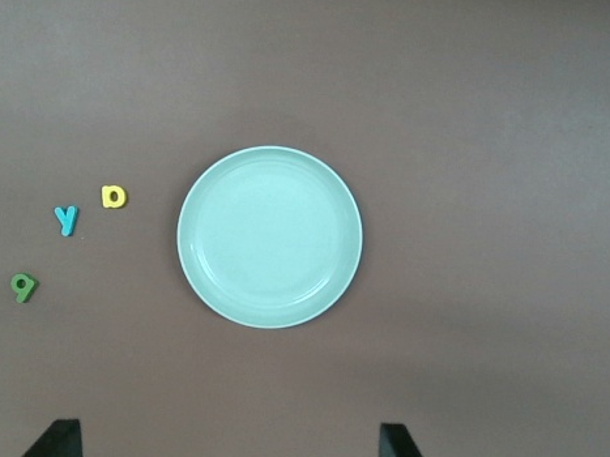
Can you tell how far the surface at (37, 137) is from the camera in centimeters? Number only. 54.0
What's the distance to the surface at (562, 448) from the camera position in centimeters? Number only. 61.6
Estimate the distance between the camera and the surface at (544, 31). Report lengths in centimeters. Number only. 55.6
What's the depth to the surface at (98, 374) in centimeters? Number only. 57.8
Need depth of the surface at (80, 204) from the camera. Report lengths in centimeters. Number only. 55.2
Estimate how far from the lens the surface at (123, 133) is. Report lengths in centimeters. Number only. 54.5
The surface at (602, 340) closer than 80 centimetres to the lens? Reply YES or NO. YES.
